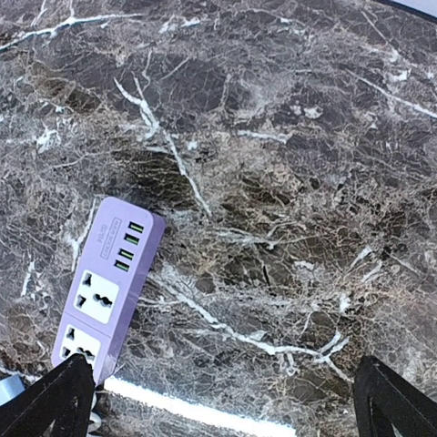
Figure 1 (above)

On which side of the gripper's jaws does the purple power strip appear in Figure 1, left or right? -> Left.
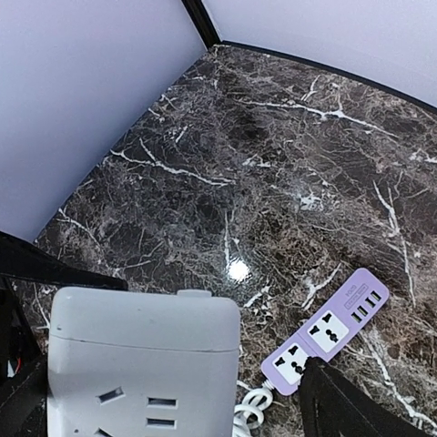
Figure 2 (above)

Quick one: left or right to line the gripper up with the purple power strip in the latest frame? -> Right.
